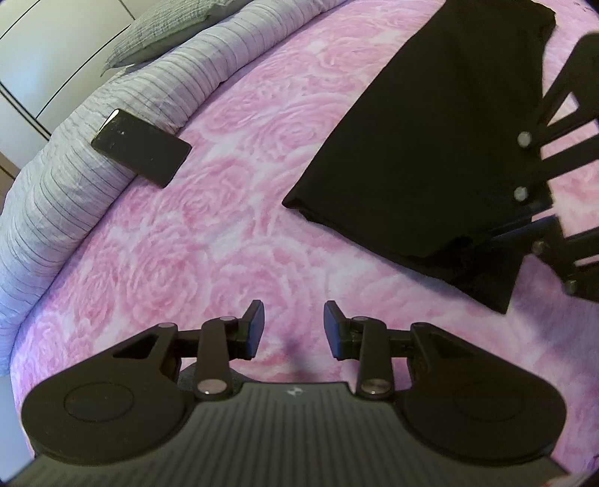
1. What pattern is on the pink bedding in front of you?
Large roses
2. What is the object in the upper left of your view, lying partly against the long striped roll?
A smartphone
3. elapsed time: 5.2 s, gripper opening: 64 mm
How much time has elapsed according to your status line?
The elapsed time is 5.2 s.
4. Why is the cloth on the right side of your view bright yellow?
The cloth on the right isn't yellow; it is black.
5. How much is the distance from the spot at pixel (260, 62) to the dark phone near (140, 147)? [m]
~0.267 m
